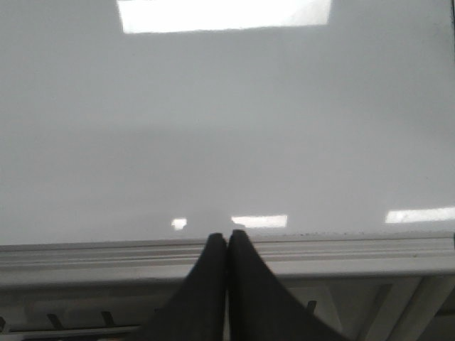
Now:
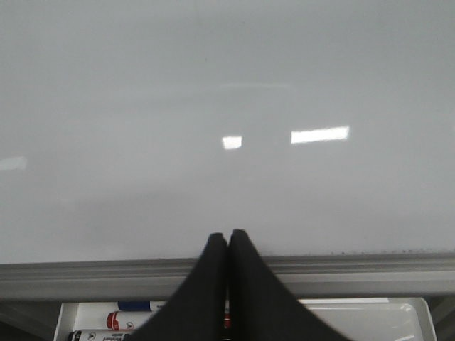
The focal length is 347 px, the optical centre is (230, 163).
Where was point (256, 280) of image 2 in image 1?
on the gripper
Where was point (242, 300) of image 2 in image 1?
on the gripper
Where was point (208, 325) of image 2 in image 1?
on the gripper
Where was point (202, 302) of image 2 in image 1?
on the gripper
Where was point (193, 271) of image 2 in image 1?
on the gripper
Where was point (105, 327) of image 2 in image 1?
out of view
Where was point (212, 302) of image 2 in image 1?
on the gripper
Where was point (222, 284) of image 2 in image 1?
on the gripper
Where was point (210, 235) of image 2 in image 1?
on the gripper
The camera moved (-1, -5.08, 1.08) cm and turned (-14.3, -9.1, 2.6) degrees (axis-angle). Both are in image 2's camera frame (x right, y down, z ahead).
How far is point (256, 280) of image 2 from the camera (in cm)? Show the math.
Match in image 1: it moves with the camera, so can't triangulate
Depth ≈ 8.2 cm
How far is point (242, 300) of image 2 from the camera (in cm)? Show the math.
Match in image 1: it moves with the camera, so can't triangulate
Depth ≈ 7.7 cm
